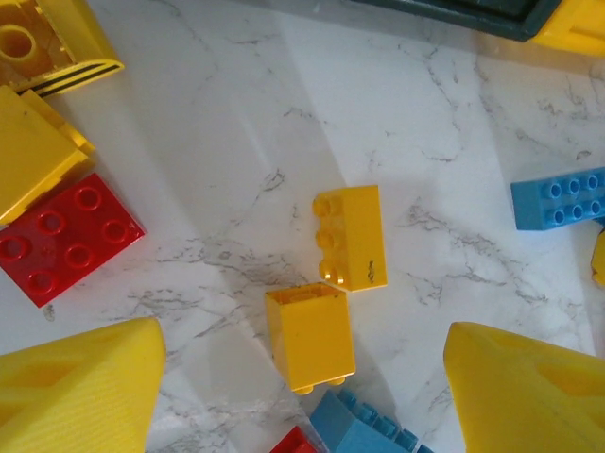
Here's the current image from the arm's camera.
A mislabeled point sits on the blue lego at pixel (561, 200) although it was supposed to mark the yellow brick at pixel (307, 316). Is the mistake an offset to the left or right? right
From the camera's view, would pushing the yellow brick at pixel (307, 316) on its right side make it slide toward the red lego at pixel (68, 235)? yes
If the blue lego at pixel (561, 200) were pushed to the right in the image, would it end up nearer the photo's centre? no
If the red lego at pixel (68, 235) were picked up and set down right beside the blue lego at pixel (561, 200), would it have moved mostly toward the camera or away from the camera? away from the camera
